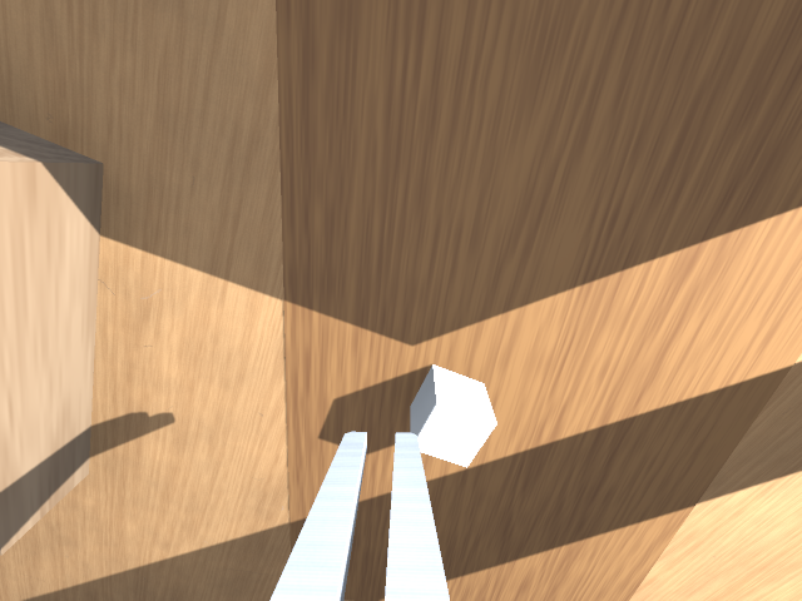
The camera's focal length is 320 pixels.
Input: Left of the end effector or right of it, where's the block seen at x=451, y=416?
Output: right
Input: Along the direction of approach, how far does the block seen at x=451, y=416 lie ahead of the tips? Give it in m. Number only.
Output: 0.042
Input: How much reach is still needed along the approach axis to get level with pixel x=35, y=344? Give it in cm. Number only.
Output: 4.5
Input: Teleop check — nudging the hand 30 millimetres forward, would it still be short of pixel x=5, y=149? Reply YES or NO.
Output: YES.
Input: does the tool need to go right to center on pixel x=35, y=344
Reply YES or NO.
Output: NO.
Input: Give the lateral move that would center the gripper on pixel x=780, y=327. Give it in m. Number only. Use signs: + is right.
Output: 0.200
